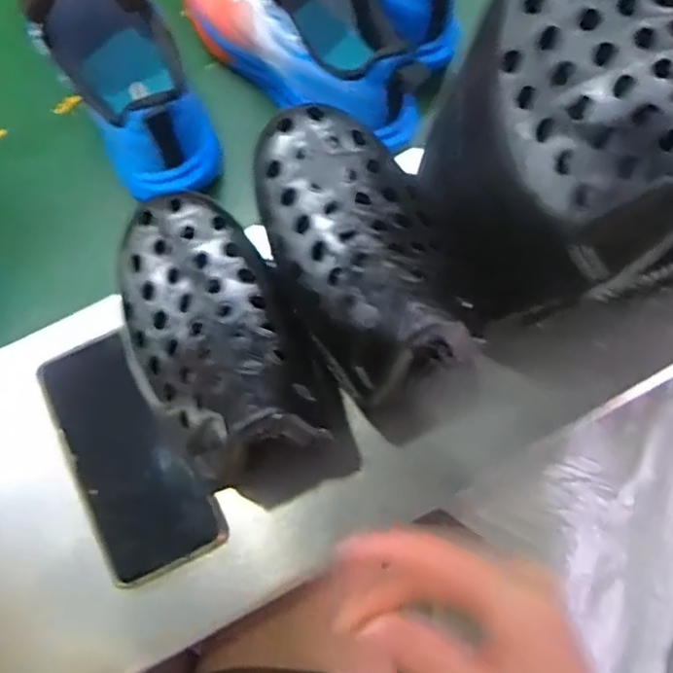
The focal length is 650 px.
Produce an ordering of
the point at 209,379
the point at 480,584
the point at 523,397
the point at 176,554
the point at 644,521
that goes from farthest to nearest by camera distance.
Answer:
1. the point at 644,521
2. the point at 523,397
3. the point at 176,554
4. the point at 209,379
5. the point at 480,584

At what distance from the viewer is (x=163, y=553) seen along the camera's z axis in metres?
0.42

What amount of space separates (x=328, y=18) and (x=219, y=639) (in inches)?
21.02

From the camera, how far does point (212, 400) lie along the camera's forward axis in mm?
289

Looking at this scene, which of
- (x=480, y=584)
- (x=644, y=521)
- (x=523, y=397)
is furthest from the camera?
(x=644, y=521)

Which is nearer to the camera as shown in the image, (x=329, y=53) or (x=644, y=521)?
(x=329, y=53)

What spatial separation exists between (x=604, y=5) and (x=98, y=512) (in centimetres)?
39.5

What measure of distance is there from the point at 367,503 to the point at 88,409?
0.20 meters

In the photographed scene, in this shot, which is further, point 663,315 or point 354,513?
point 663,315

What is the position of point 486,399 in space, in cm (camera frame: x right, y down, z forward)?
(10.5, 4.4, 45.4)

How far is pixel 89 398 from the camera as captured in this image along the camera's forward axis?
1.408ft

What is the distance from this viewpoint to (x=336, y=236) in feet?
0.97

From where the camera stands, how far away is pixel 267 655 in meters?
0.55

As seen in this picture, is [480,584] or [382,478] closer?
[480,584]

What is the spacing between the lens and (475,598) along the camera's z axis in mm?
253

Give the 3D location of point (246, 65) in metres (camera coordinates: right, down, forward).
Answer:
(-0.072, -0.216, 0.518)

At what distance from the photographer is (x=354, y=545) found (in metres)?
0.28

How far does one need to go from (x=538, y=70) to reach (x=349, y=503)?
0.938ft

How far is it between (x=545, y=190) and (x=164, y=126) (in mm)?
268

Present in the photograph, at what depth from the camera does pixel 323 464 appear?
0.44m

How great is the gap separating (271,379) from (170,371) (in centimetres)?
5.6

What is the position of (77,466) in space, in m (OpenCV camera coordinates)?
(-0.170, 0.085, 0.426)

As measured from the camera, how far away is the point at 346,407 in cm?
44.0
